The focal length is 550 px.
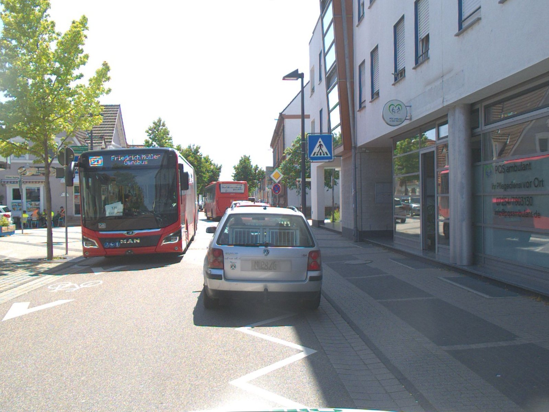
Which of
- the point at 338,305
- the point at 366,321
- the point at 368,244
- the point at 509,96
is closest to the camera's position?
the point at 366,321

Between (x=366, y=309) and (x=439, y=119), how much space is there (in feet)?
21.3

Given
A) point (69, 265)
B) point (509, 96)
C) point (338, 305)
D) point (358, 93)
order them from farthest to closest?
point (358, 93), point (69, 265), point (509, 96), point (338, 305)

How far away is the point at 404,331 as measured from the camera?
21.7 feet

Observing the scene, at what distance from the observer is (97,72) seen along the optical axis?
51.8 ft

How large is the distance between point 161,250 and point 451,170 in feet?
24.3

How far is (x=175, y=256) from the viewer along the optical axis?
15.7 m

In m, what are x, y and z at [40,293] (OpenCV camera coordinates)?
(-4.31, 1.53, 10.17)

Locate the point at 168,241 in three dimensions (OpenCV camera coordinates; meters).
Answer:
(-2.74, 0.87, 14.37)

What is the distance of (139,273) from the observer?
12.4 meters

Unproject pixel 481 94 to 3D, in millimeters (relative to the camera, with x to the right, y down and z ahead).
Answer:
(3714, -1906, 9971)

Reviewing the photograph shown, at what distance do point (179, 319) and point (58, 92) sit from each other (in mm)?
10805

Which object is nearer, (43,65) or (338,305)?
(338,305)

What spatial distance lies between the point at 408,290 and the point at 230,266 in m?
3.55

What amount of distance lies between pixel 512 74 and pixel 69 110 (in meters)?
11.0

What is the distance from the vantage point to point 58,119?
1609 cm

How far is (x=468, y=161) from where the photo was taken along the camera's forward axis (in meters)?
10.8

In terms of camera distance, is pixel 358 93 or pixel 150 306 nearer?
pixel 150 306

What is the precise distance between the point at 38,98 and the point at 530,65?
12.5m

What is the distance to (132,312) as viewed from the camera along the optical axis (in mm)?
7819

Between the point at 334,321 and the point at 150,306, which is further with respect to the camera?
the point at 150,306

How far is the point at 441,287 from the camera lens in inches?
368

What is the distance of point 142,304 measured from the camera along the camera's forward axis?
850cm
